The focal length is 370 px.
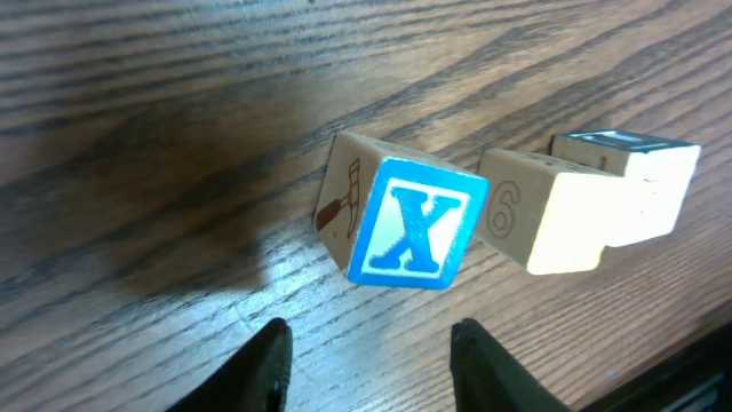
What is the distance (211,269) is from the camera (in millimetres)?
101

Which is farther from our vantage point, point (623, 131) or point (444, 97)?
point (623, 131)

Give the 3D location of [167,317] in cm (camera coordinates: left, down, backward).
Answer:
(5.5, 3.0, -10.1)

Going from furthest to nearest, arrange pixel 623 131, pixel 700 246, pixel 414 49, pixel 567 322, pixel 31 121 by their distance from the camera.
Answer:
pixel 700 246 > pixel 567 322 > pixel 623 131 > pixel 414 49 > pixel 31 121

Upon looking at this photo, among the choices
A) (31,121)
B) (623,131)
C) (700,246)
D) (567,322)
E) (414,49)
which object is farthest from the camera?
(700,246)

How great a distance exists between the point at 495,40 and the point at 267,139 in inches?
2.85

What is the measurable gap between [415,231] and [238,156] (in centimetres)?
4.8

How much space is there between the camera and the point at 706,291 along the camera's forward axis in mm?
216

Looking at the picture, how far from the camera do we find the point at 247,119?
3.61 inches

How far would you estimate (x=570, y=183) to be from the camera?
0.098 m

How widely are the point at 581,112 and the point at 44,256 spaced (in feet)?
0.541

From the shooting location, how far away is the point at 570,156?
0.124 metres

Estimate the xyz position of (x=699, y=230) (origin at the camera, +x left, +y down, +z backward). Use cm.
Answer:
(-17.1, 1.2, -19.0)

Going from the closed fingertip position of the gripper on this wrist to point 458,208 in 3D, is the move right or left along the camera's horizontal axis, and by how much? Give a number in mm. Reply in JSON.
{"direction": "right", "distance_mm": 22}

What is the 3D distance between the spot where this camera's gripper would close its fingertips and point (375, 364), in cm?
4.8

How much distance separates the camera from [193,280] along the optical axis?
0.101 meters

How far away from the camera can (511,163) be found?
0.110 meters

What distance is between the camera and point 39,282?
0.087m

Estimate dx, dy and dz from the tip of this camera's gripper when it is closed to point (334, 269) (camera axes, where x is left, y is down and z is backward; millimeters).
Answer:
(9, -14, -21)

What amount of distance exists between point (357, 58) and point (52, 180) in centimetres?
7.6

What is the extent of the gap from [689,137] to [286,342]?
18.5 cm

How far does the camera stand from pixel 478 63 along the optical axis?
0.360 ft

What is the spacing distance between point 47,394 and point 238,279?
0.183 feet

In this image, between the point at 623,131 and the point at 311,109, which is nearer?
the point at 311,109

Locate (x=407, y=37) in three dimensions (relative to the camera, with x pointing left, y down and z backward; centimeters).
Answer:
(-1.1, -4.5, -9.9)

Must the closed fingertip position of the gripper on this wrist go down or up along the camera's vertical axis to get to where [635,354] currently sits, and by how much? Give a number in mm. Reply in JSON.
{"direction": "down", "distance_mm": 51}
